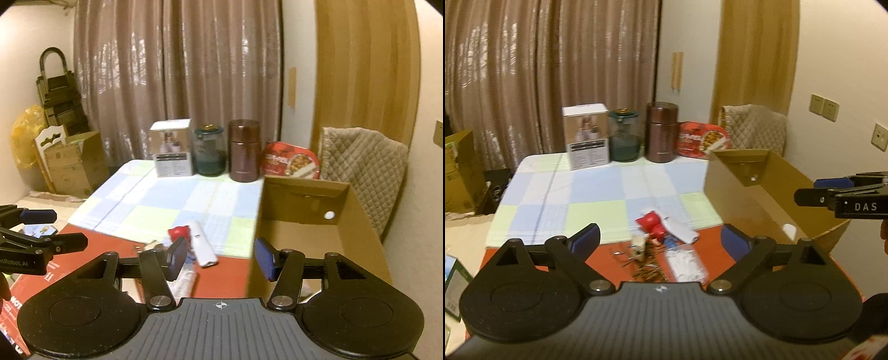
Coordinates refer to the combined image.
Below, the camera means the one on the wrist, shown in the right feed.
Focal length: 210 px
> depth of the brown canister at column 661, row 132
In mm, please.
663 millimetres.
> depth of the box at column 763, row 194
In mm, please.
584 millimetres.
> depth of the red toy at column 651, row 225
In mm, please.
416 millimetres.
> depth of the red food pack at column 704, row 137
In mm, please.
731 millimetres.
> depth of the white carton at column 586, row 136
In mm, please.
590 millimetres.
